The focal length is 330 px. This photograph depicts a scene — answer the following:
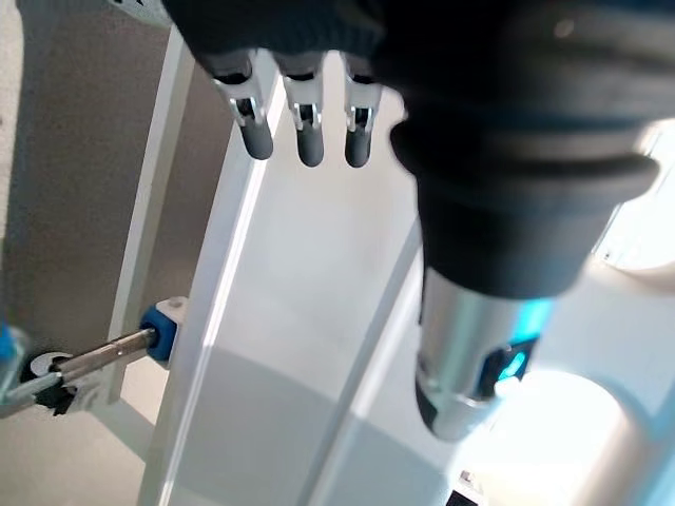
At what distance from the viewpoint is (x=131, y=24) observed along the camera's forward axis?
0.508 meters

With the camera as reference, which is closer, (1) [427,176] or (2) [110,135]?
(1) [427,176]

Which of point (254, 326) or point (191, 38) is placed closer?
point (191, 38)

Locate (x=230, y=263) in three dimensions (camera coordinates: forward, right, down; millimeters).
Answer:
(227, -78, -6)

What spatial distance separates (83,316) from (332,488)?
0.624 m

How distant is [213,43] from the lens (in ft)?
0.244

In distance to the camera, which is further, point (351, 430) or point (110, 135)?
point (110, 135)

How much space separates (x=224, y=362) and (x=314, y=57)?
0.650ft

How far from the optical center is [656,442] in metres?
0.143

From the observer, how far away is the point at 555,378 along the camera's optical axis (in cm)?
16.2

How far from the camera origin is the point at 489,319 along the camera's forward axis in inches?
2.76

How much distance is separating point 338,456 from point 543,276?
0.185m

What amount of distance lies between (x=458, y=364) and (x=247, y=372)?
0.183 meters

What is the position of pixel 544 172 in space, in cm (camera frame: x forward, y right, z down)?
(5.1, 3.1, -1.5)

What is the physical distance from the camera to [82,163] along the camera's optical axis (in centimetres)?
52.7

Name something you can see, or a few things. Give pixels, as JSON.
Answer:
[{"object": "crank shaft", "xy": [100, 353]}]

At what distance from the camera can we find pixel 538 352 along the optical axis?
0.163 m

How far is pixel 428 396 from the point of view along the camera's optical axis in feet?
0.307
